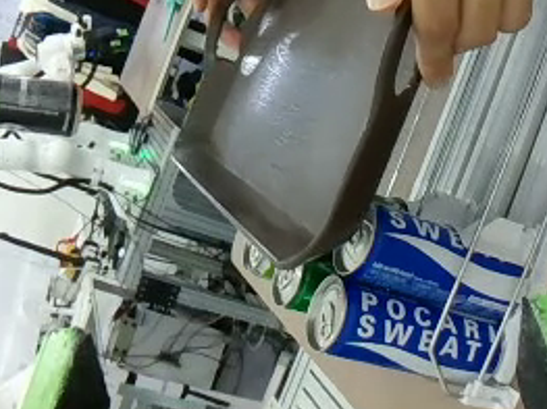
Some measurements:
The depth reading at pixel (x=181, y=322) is 11.1 feet.
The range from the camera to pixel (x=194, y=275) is 9.8 feet.
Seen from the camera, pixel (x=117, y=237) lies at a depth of 9.3 feet.
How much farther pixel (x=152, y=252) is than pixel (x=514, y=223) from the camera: 7.7 feet.
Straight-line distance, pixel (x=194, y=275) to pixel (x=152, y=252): 0.7 feet.
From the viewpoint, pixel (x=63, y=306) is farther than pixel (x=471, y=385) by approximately 7.2 feet.
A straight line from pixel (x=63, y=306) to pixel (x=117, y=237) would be 1.1 feet long.
